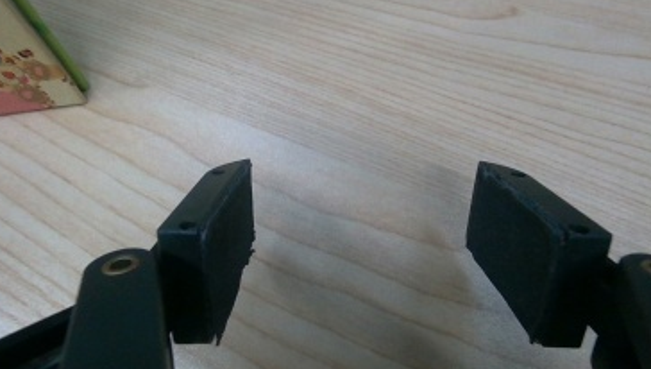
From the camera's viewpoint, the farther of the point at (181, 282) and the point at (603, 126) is the point at (603, 126).
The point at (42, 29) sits 4.9 inches from the camera.
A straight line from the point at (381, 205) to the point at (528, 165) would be 2.0 inches long.
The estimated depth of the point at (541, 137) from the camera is 5.2 inches.
